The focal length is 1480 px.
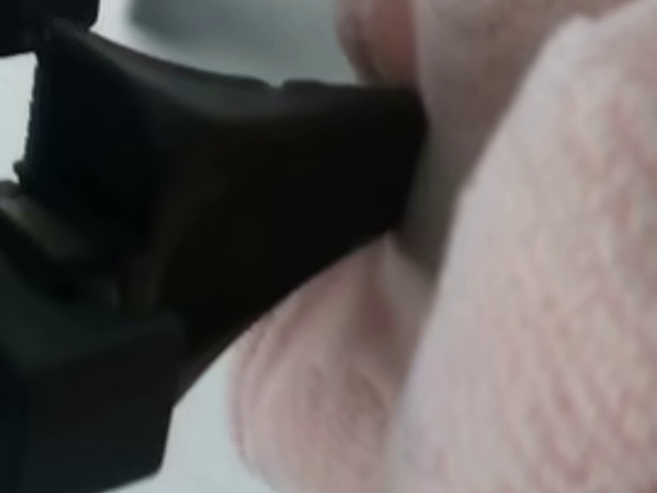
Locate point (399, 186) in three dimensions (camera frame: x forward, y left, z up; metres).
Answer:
(0.199, -0.009, 0.008)

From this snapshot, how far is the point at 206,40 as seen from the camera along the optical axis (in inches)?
9.91

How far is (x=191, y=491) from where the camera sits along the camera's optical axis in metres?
0.272

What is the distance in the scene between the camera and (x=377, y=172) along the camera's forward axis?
191 mm

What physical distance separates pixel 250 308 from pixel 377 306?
0.041 meters

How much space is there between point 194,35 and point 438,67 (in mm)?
70

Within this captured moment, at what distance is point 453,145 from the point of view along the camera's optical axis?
0.199m

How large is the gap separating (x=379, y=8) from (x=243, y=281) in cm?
5.0

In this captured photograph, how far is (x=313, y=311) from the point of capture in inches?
8.52

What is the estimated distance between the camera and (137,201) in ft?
0.511

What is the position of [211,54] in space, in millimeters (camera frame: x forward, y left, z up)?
(251, 20, 32)

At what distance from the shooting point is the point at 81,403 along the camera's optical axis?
0.139m

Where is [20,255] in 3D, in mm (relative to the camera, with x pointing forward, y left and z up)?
(146, 29, -1)

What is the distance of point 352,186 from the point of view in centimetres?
18.7

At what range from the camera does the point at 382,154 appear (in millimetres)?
191
